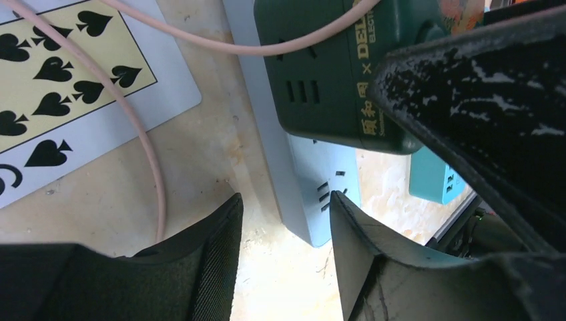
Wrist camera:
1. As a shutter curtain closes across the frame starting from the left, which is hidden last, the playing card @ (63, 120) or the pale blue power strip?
the pale blue power strip
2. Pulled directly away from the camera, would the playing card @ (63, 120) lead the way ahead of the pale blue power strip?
no
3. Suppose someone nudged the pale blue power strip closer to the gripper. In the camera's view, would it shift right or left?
left
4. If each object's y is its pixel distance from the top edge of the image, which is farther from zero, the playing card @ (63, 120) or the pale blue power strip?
the pale blue power strip
